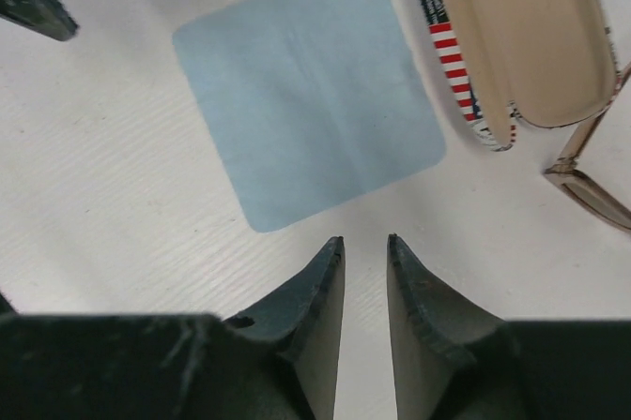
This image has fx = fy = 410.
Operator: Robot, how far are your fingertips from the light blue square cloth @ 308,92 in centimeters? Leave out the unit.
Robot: 13.9
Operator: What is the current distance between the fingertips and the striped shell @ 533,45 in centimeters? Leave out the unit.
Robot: 17.8
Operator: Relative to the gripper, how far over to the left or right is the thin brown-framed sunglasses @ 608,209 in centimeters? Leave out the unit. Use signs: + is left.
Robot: -14.2
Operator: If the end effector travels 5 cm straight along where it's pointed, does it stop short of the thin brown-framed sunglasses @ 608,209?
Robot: Yes
